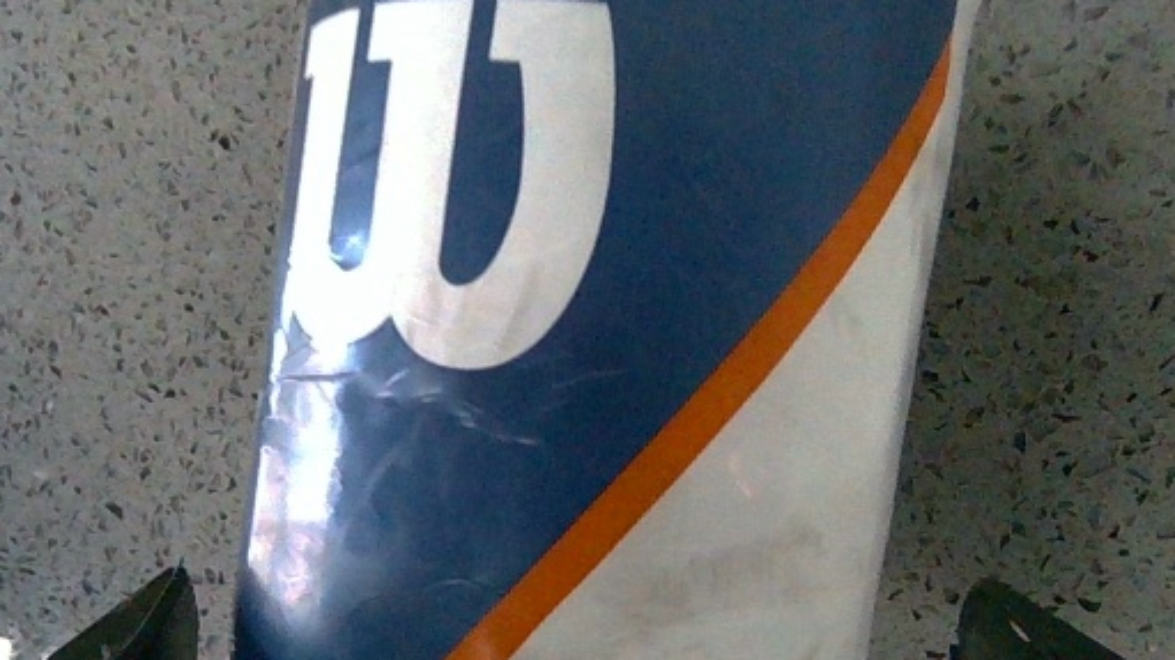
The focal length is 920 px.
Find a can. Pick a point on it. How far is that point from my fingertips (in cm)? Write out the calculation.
Where the fingertips would meet: at (559, 601), depth: about 10.0 cm
Can: at (603, 387), depth: about 7.1 cm
Forward = object depth - fingertip depth = 7.1 - 10.0 = -2.9 cm
Right of the fingertips: about 0.1 cm
Down from the fingertips: about -2.3 cm
Total distance = sqrt(forward^2 + right^2 + down^2) = sqrt((-2.9)^2 + 0.1^2 + (-2.3)^2) = 3.7 cm
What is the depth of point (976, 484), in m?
0.13
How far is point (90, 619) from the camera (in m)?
0.18
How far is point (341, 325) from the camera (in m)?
0.08
